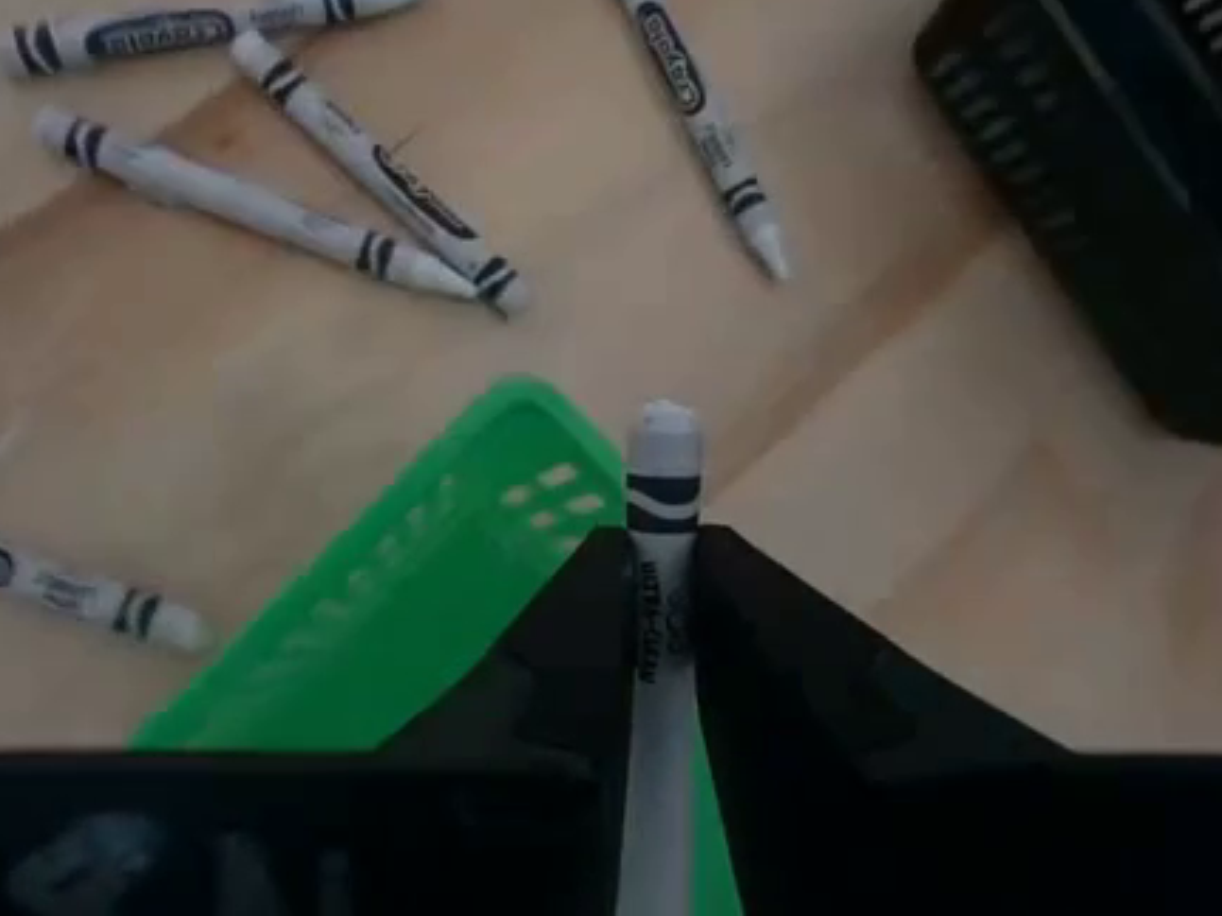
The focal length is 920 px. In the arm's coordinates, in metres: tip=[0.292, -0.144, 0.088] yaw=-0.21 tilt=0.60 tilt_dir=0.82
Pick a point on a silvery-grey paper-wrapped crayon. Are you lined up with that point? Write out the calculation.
Silvery-grey paper-wrapped crayon: pixel (659, 554)
Where the gripper would land, going straight down: (487, 567)
Offset right in the picture ≈ -0.006 m, ignoring height (the point only appears right of the landing spot because of the viewpoint)
Offset up in the picture ≈ 0.003 m
Picture right, in the arm's axes = (cos(yaw), sin(yaw)) = (cos(-0.21), sin(-0.21)) = (0.978, -0.208)
Picture up, in the arm's axes = (-sin(yaw), cos(yaw)) = (0.208, 0.978)
Move = offset right · picture right + offset up · picture up = -0.006 · (0.978, -0.208) + 0.003 · (0.208, 0.978) = (-0.005, 0.004) m
Target = tip + move = (0.292, -0.144) + (-0.005, 0.004) = (0.287, -0.140) m
Length of the move = √((-0.005)² + 0.004²) = 0.006 m
Lined up (within 0.02 m)? 0.006 < 0.02, so yes
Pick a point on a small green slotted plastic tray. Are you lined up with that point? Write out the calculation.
Small green slotted plastic tray: pixel (412, 602)
Where the gripper would land, going straight down: (487, 567)
Offset right in the picture ≈ -0.016 m
Offset up in the picture ≈ -0.007 m
Picture right, in the arm's axes = (cos(yaw), sin(yaw)) = (cos(-0.21), sin(-0.21)) = (0.978, -0.208)
Picture up, in the arm's axes = (-sin(yaw), cos(yaw)) = (0.208, 0.978)
Move = offset right · picture right + offset up · picture up = -0.016 · (0.978, -0.208) + (-0.007) · (0.208, 0.978) = (-0.017, -0.004) m
Target = tip + move = (0.292, -0.144) + (-0.017, -0.004) = (0.275, -0.148) m
Length of the move = √((-0.017)² + (-0.004)²) = 0.017 m
Lined up (within 0.02 m)? 0.017 < 0.02, so yes
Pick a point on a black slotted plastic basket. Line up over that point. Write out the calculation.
Black slotted plastic basket: pixel (1214, 151)
Where the gripper would land, going straight down: (487, 567)
Offset right in the picture ≈ 0.213 m
Offset up in the picture ≈ 0.120 m
Picture right, in the arm's axes = (cos(yaw), sin(yaw)) = (cos(-0.21), sin(-0.21)) = (0.978, -0.208)
Picture up, in the arm's axes = (-sin(yaw), cos(yaw)) = (0.208, 0.978)
Move = offset right · picture right + offset up · picture up = 0.213 · (0.978, -0.208) + 0.120 · (0.208, 0.978) = (0.233, 0.073) m
Target = tip + move = (0.292, -0.144) + (0.233, 0.073) = (0.525, -0.071) m
Length of the move = √(0.233² + 0.073²) = 0.244 m
Lined up to begin with (within 0.02 m)? 0.244 ≥ 0.02, so no
